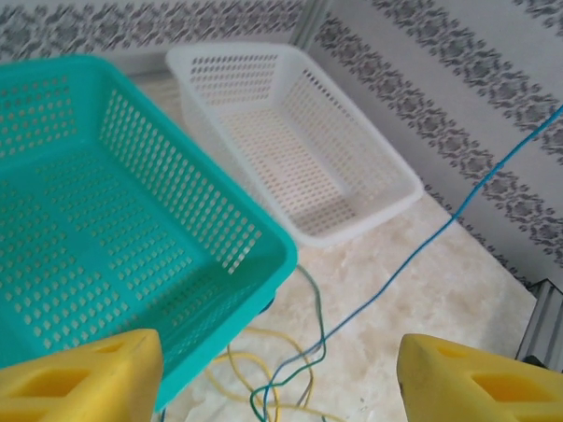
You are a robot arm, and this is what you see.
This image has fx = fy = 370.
From where the picture was taken, the surface at (562, 77) is about 0.587 m away.
The surface at (46, 36) and the surface at (523, 239) sit about 0.865 m from each other.
The picture puts the surface at (437, 43) at a depth of 0.687 m.
The Euclidean distance from the surface at (437, 43) to the surface at (562, 77) measures 0.212 m.
The estimated depth of the surface at (46, 36) from the camera is 0.478 m.
